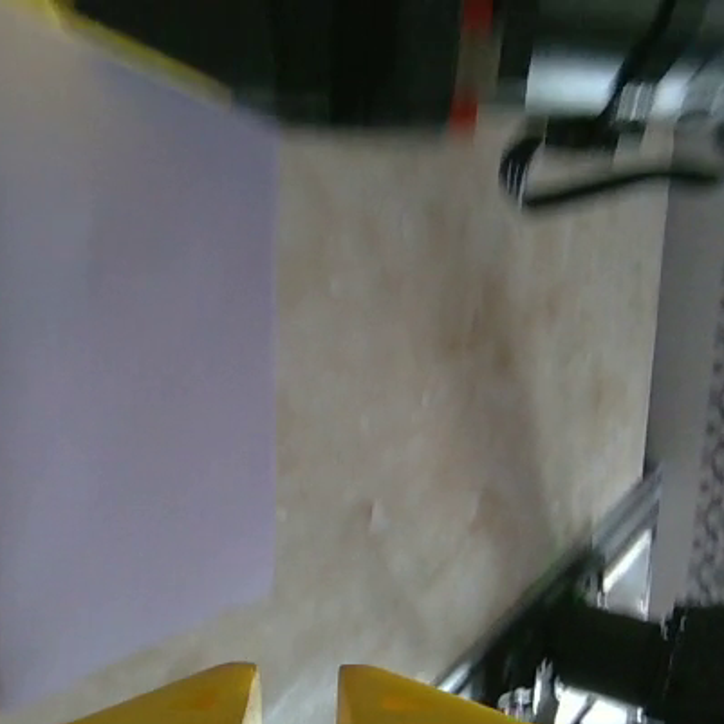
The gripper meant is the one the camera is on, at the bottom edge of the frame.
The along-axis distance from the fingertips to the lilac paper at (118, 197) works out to 4 inches.
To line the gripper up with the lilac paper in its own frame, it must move 2 inches up.
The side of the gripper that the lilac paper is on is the left.
